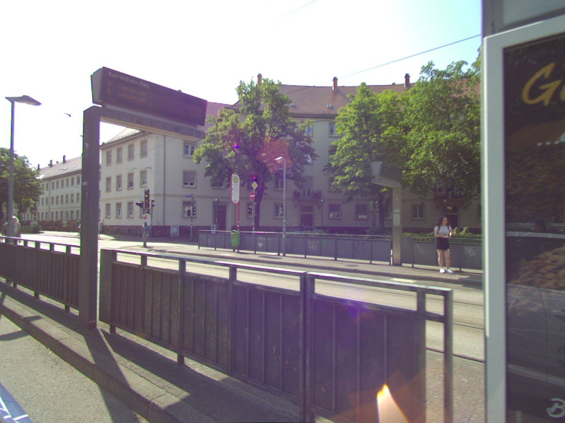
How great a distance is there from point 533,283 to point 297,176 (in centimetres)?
2699

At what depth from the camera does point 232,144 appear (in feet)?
99.0

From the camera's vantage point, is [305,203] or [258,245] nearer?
[258,245]

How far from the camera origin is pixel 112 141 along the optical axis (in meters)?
39.6

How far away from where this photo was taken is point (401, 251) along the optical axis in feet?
38.4

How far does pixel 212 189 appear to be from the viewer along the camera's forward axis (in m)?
36.5

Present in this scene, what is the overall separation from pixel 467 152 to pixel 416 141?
5.62 meters

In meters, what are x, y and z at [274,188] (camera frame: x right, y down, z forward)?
(-0.93, -2.42, 38.69)

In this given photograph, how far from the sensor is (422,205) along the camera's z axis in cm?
3896

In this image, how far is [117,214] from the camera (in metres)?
38.9

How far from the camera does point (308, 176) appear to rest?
3934cm

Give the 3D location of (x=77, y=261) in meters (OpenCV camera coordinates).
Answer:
(-7.71, 1.83, 13.01)

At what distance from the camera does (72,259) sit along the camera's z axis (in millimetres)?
13432

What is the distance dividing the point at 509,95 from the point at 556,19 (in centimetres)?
30

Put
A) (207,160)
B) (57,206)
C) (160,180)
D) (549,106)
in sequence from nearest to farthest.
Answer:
(549,106) < (160,180) < (207,160) < (57,206)

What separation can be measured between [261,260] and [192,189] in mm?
24513

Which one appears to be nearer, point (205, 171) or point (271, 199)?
point (205, 171)

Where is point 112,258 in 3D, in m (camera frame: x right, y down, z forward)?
(-6.85, 1.86, 13.97)

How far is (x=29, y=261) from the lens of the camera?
6.04 meters

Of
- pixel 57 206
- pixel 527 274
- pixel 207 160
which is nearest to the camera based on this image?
pixel 527 274

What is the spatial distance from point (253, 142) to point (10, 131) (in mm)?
23569

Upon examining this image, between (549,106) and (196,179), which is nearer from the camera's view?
(549,106)

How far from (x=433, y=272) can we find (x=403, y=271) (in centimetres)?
73
